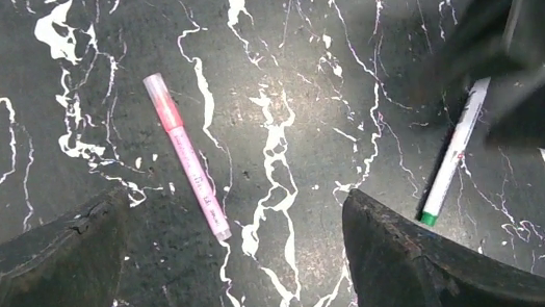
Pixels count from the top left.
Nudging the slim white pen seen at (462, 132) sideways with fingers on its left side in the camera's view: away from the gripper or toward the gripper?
Away from the gripper.
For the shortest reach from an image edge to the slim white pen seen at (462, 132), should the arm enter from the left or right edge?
Right.
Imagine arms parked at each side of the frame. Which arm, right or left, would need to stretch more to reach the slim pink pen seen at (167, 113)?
Right.
